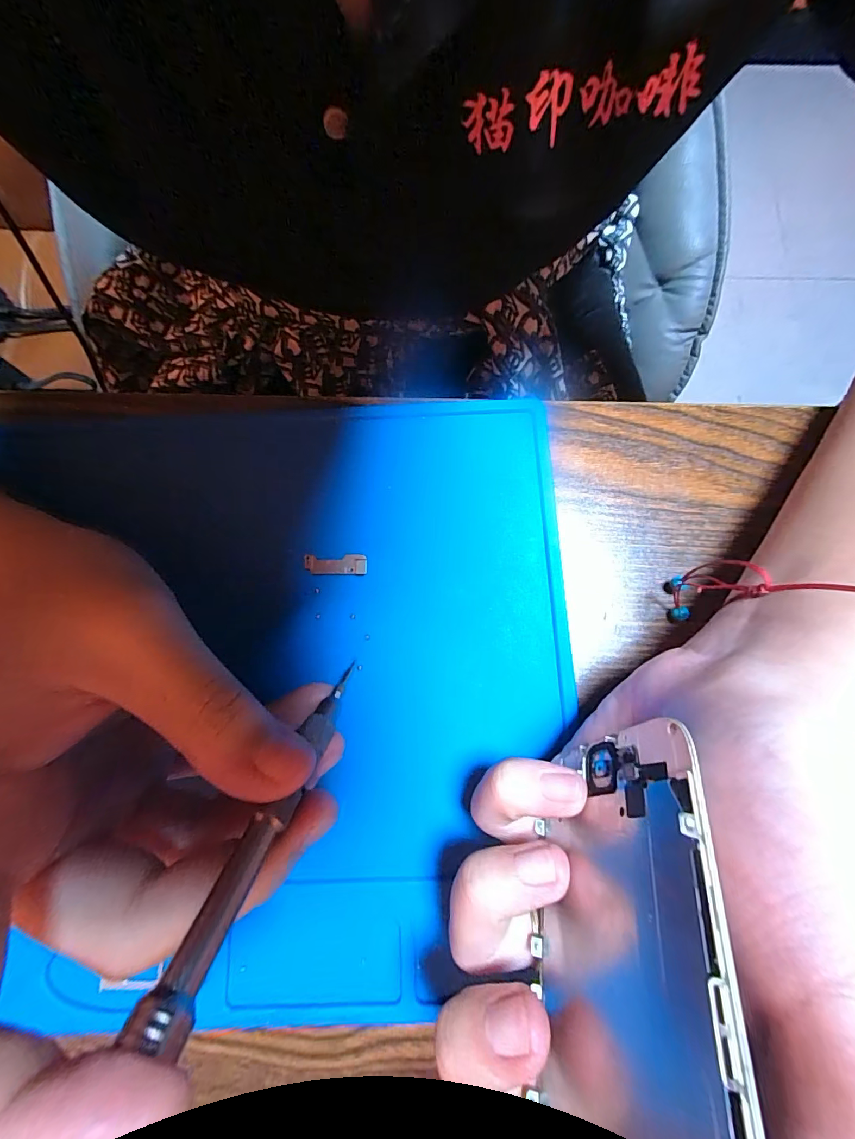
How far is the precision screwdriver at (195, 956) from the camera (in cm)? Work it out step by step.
Edge pixels: (353, 662), (153, 1058)
True size across the line of sight: about 12.5 cm
Size in pixels = sqrt((353 - 153)^2 + (1058 - 662)^2) = 444 px
Focal length: about 420 px
Distance from the camera = focal length * true size / size in pixels = 420 * 12.5 / 444 = 11.8 cm
